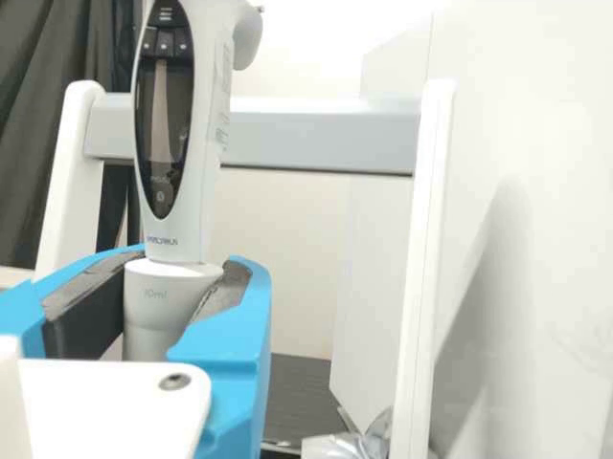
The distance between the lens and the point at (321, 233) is 1.08 m.
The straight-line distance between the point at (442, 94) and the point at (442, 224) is 0.08 m.
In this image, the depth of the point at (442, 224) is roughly 0.25 m.
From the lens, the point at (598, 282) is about 0.23 m away.
